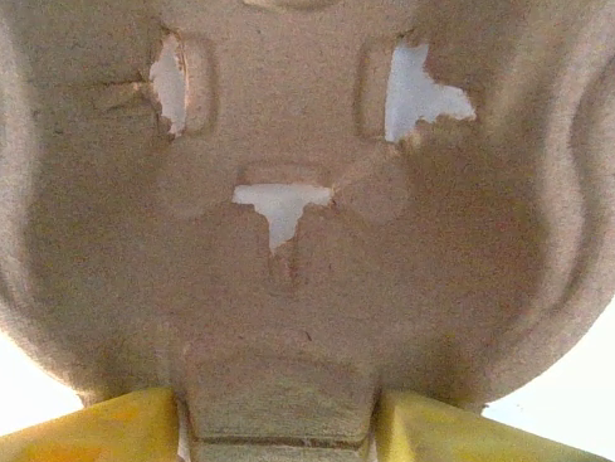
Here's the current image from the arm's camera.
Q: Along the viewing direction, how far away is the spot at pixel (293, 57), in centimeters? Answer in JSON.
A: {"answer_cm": 10.4}
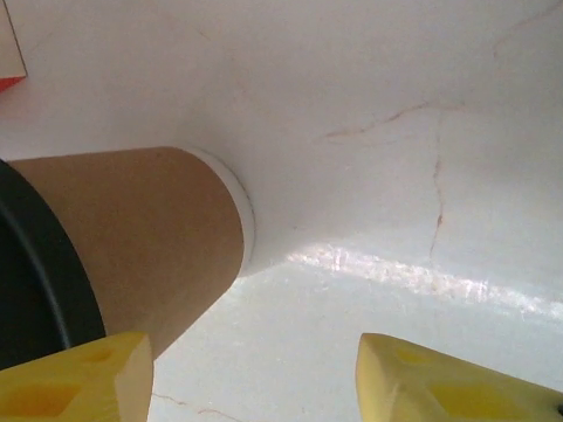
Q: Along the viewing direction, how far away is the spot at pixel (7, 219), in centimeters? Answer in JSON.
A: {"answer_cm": 9.9}
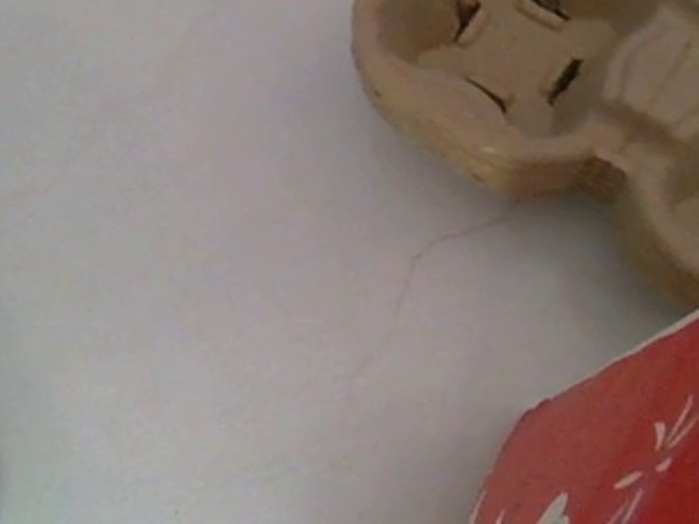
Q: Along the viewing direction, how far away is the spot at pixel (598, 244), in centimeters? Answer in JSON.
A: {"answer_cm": 36.3}
